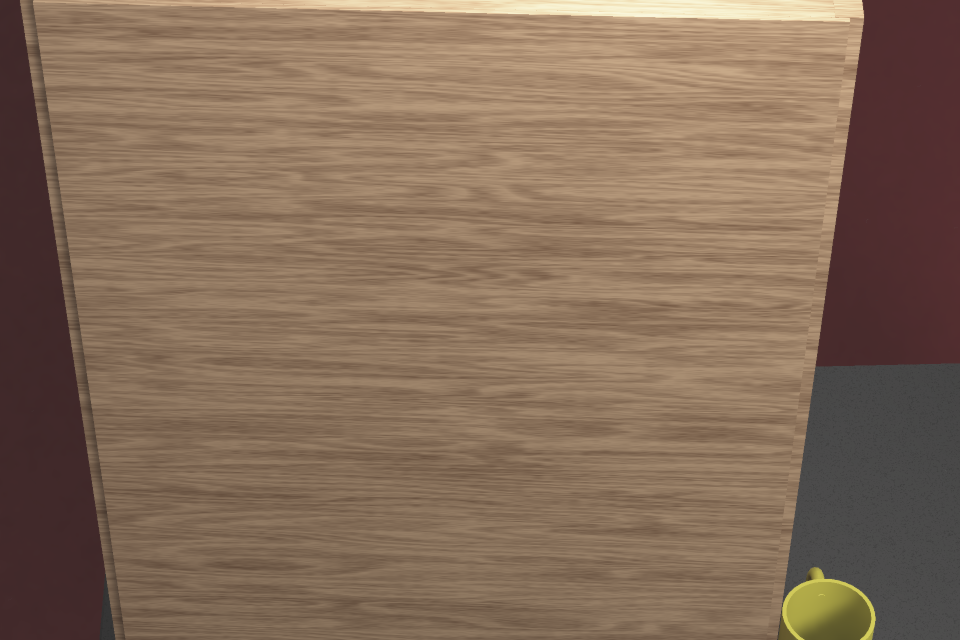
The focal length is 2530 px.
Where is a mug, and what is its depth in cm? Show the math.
Location: (826, 611)
Edge pixels: (783, 603), (870, 603)
Size in pixels = 870 - 783 = 87 px
True size ≈ 6.5 cm
Distance from the camera = focal length × true size / size in pixels = 2530 × 6.5 / 87 = 189.0 cm
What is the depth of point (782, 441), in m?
1.72
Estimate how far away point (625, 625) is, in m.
1.86
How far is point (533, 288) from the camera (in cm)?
162.3
